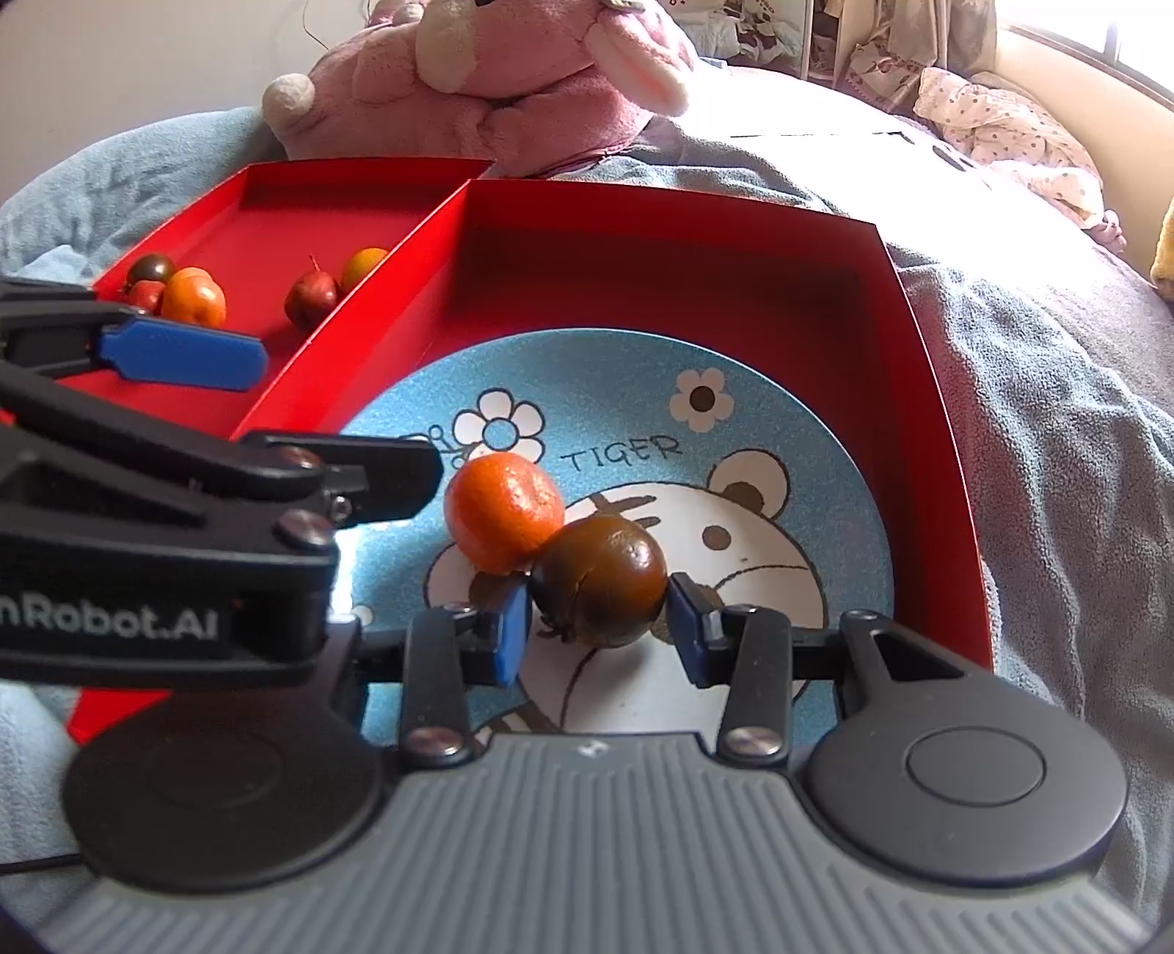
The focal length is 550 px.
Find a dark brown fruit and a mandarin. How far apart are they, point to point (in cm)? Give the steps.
Dark brown fruit: pixel (598, 580), depth ≈ 12.9 cm
Mandarin: pixel (502, 510), depth ≈ 14.8 cm
Offset in the image plane ≈ 3.0 cm
Depth offset = 14.8 − 12.9 = 1.9 cm
Straight-line distance = √(offset in the image plane² + depth offset²) = √(3.0² + 1.9²) = 3.6 cm
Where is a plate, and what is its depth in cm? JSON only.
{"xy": [767, 389], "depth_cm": 20.8}
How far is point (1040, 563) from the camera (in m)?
0.174
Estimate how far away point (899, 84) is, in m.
1.346
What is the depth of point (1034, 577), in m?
0.175
